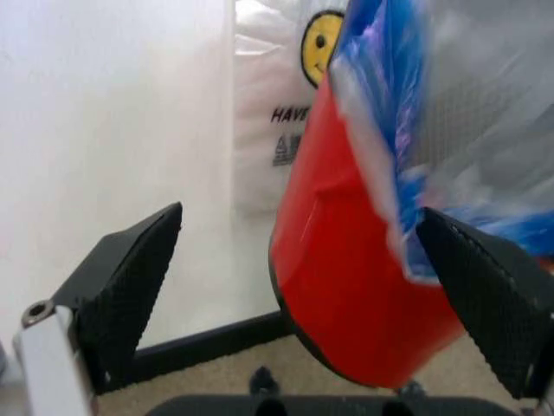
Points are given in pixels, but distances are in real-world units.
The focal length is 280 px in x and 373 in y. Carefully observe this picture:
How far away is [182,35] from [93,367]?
0.35 metres

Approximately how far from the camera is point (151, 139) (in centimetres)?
37.6

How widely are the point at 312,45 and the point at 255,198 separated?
186mm

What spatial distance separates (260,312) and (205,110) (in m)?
0.30

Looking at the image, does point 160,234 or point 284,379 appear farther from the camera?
point 284,379

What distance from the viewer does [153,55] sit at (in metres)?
0.35

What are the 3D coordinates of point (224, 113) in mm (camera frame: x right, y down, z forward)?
(-73, -102, 399)

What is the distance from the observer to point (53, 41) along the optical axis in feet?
1.01

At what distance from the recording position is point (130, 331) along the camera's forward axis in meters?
0.09

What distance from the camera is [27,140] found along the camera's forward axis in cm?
32.6

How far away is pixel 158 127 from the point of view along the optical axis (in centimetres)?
37.5

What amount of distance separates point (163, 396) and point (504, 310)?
1.681 ft

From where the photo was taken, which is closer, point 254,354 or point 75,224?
point 75,224

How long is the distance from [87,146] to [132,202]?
0.247 ft

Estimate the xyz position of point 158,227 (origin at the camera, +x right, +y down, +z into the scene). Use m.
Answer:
(-0.042, 0.005, 0.101)

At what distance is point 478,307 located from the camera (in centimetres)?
8.7

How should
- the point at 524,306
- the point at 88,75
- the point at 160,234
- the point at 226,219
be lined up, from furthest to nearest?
the point at 226,219 > the point at 88,75 > the point at 160,234 > the point at 524,306

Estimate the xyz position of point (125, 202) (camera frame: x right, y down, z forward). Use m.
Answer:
(-0.208, -0.007, 0.388)

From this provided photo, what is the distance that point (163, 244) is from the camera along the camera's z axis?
0.10 m

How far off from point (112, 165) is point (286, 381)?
0.39 metres

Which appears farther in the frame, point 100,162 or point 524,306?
point 100,162

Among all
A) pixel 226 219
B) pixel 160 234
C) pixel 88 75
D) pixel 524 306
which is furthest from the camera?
pixel 226 219

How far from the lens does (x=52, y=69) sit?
31.5cm
